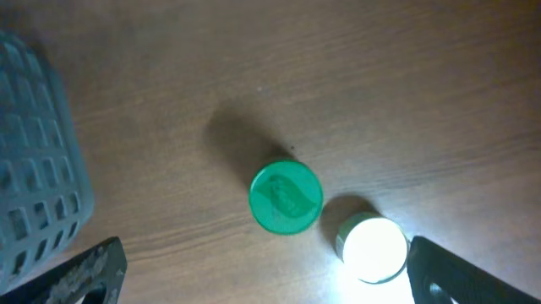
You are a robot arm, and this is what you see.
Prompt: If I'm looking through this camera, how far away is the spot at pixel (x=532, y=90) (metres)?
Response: 0.328 metres or so.

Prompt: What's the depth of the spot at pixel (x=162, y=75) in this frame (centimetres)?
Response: I'd say 31.0 centimetres.

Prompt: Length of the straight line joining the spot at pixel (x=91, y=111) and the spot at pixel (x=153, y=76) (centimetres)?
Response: It's about 8.0 centimetres.

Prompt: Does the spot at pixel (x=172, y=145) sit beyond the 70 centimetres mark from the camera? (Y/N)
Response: N.

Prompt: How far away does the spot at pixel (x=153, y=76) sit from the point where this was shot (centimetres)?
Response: It's 31.0 centimetres away.

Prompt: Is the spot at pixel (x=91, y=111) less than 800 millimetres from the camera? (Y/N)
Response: Y.

